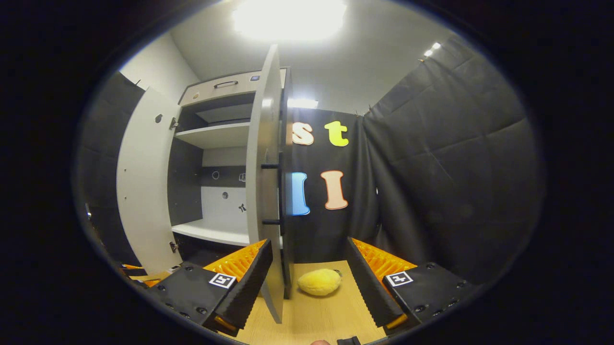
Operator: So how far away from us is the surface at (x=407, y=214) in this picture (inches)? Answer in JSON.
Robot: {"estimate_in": 27.6}
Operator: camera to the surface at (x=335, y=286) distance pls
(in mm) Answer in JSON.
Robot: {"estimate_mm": 441}
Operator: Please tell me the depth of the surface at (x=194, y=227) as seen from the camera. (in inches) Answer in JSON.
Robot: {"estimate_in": 20.3}
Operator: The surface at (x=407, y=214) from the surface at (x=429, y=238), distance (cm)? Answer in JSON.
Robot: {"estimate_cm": 21.6}
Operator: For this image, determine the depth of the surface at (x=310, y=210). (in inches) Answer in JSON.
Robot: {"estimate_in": 36.7}
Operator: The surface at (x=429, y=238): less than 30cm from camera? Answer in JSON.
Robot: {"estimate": false}
